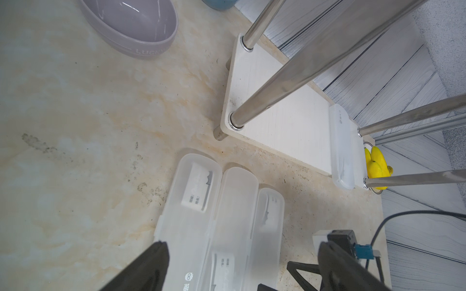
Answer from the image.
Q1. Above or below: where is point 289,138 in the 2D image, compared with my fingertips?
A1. Above

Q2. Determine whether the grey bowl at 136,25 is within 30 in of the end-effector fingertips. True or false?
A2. True

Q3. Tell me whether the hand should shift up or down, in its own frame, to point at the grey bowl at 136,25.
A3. Up

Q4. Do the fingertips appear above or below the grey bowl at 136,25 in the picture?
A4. Below

